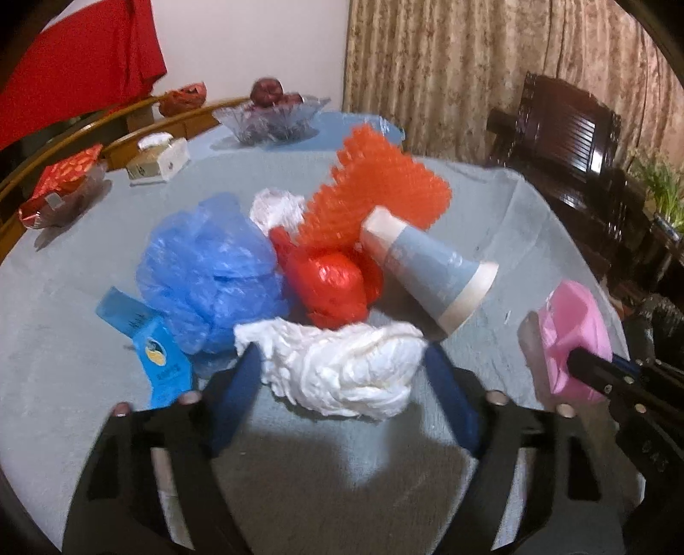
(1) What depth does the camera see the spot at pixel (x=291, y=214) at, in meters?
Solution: 0.208
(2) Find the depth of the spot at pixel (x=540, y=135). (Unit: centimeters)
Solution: 109.5
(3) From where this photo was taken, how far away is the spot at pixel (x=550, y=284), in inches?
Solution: 7.5
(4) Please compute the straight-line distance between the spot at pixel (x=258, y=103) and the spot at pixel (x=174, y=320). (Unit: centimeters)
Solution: 54.2
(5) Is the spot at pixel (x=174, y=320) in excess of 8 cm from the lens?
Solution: Yep
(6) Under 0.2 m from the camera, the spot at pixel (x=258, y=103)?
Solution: Nope
